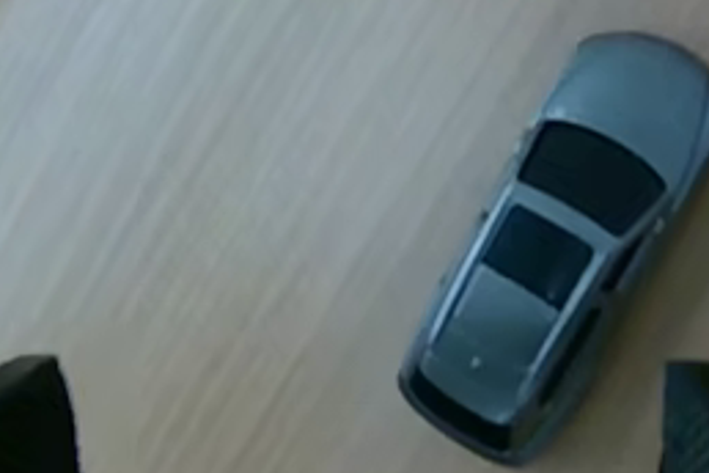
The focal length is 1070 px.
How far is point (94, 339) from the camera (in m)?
0.195
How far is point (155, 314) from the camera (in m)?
0.192
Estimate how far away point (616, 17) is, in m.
0.169
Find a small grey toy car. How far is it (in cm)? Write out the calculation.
Position in the image: (625, 141)
Opposite edges: (458, 439), (673, 46)
Size in the image = √((673 - 458)² + (439 - 46)²) = 448 px
Physical size ≈ 6.3 cm
Depth = focal length × physical size / size in the image = 1070 × 6.3 / 448 = 15.0 cm
